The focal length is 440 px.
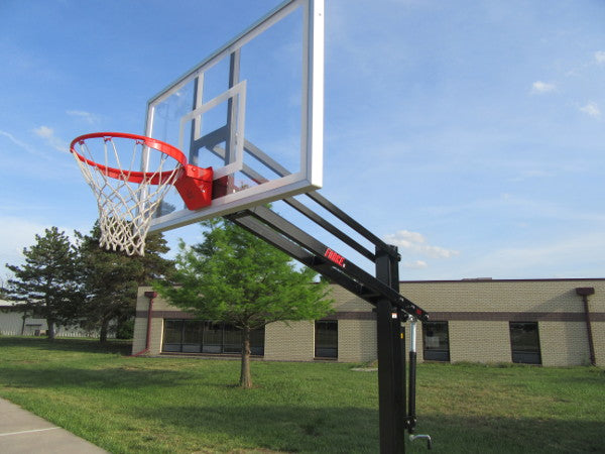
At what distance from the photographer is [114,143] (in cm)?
466

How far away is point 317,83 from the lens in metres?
3.95

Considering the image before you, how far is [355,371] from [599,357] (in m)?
11.4

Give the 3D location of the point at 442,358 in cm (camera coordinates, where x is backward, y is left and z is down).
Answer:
(-2178, -686, 646)

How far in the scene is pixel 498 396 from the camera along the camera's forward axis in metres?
12.0

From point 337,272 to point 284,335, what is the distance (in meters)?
19.2

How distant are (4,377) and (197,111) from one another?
14.5 meters

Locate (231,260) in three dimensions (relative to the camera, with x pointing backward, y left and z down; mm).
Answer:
(-12367, 1982, 942)

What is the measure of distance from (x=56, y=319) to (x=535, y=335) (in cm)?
3657

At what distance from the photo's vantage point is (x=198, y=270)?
13.3 meters

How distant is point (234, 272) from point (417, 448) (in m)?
7.08

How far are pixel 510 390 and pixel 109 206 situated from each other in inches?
496

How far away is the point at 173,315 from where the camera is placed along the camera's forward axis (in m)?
26.0

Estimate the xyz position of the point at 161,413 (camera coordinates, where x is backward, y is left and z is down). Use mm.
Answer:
(-9477, 3005, 3974)

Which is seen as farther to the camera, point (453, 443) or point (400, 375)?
point (453, 443)

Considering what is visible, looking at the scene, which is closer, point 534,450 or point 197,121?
point 197,121

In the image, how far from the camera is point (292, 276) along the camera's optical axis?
12.9 m

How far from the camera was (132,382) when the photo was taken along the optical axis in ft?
46.6

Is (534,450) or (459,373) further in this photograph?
(459,373)

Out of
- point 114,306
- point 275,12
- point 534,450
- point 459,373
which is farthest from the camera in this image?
point 114,306

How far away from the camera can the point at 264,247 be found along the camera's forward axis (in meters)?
12.8

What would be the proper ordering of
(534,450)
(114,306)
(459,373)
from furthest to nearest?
(114,306)
(459,373)
(534,450)

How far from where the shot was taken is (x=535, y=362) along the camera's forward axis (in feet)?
68.0
